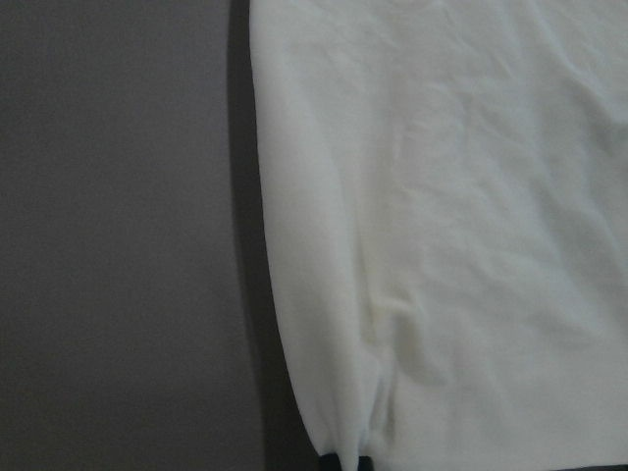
Query: How far is the spot at (508,166) from where the picture was taken?
(A) 198 mm
(B) 104 mm
(C) 378 mm
Result: (A) 198 mm
Query: what is distance of the spot at (609,100) to the camera
(A) 227 mm
(B) 403 mm
Result: (A) 227 mm
Query: Work out how far the spot at (355,277) is from the camera's viewpoint.
(A) 639 mm
(B) 405 mm
(C) 257 mm
(D) 163 mm
Result: (D) 163 mm
Query: depth of the spot at (86,305)
(A) 98 mm
(B) 67 mm
(C) 144 mm
Result: (C) 144 mm
Query: Give the depth of the spot at (283,23) relative to the camera.
(A) 177 mm
(B) 107 mm
Result: (A) 177 mm
Query: Figure out whether the spot at (572,21) or the spot at (345,277) is nearer the camera.
(A) the spot at (572,21)
(B) the spot at (345,277)
Result: (B) the spot at (345,277)
